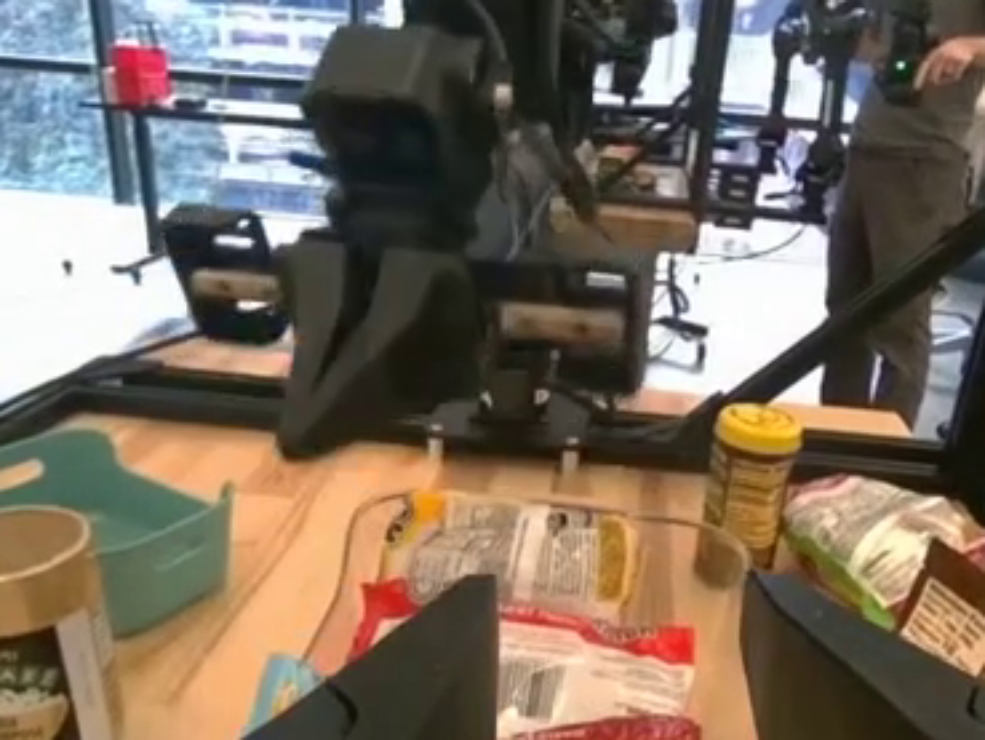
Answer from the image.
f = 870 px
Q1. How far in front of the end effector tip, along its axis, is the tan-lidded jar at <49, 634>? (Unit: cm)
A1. 18.5

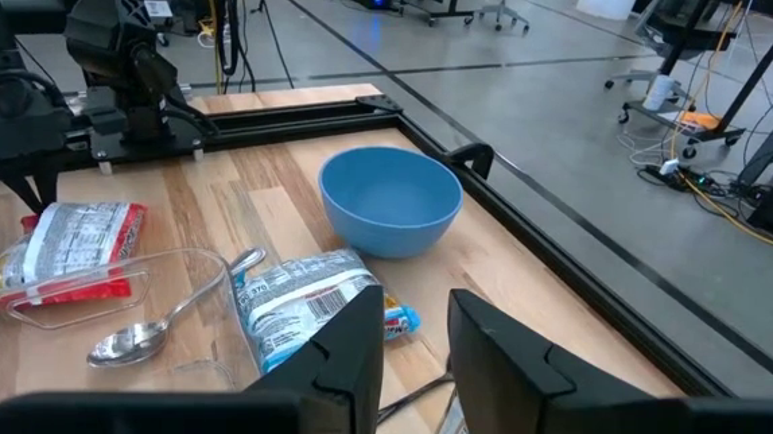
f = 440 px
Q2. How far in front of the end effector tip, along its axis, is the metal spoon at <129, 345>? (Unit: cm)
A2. 18.5

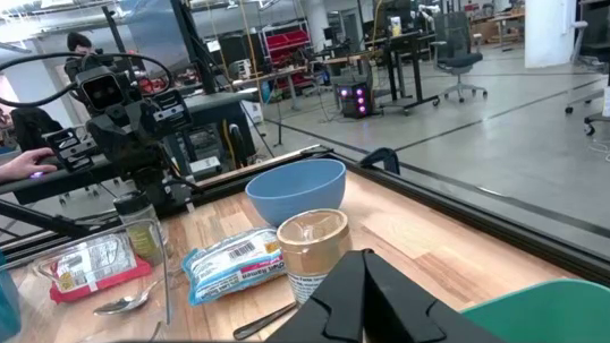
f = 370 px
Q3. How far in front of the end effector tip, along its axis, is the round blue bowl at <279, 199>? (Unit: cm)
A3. 35.8

